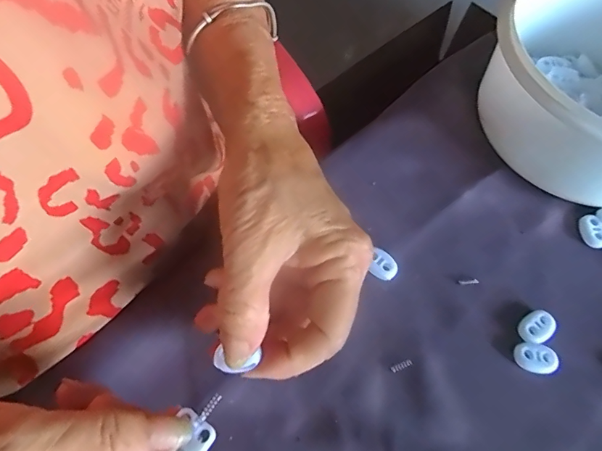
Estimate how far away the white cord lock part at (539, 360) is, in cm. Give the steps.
Endpoints: (513, 355), (559, 361)
True size ~ 2.5 cm
Size in pixels = sqrt((559 - 513)**2 + (361 - 355)**2) = 46 px
Focal length ~ 450 px
Distance = focal length * true size / size in pixels = 450 * 2.5 / 46 = 24.5 cm
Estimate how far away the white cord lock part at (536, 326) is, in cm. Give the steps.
Endpoints: (517, 326), (556, 326)
True size ~ 2.2 cm
Size in pixels = 556 - 517 = 39 px
Distance = focal length * true size / size in pixels = 450 * 2.2 / 39 = 25.4 cm
